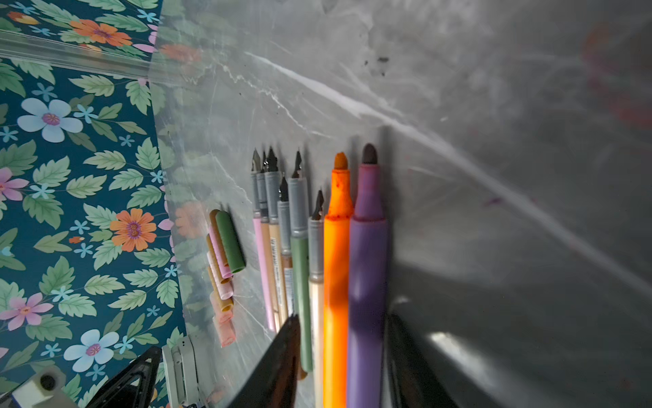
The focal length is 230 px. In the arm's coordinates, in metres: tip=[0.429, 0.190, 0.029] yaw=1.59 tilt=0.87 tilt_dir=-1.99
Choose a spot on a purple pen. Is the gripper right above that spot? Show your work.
Purple pen: at (367, 255)
Going straight down, the gripper lands at: (347, 321)
Error right in the image ≈ 0.010 m
Error up in the image ≈ 0.030 m
Image right, in the arm's axes = (cos(yaw), sin(yaw)) = (cos(1.59), sin(1.59)) = (-0.019, 1.000)
Image up, in the arm's axes = (-sin(yaw), cos(yaw)) = (-1.000, -0.019)
Move = error right · image right + error up · image up = 0.010 · (-0.019, 1.000) + 0.030 · (-1.000, -0.019) = (-0.030, 0.009) m
Goal = tip + move = (0.429, 0.190) + (-0.030, 0.009) = (0.399, 0.199) m
Length of the move = √((-0.030)² + 0.009²) = 0.031 m
Lined up (within 0.02 m)? 0.031 ≥ 0.02, so no
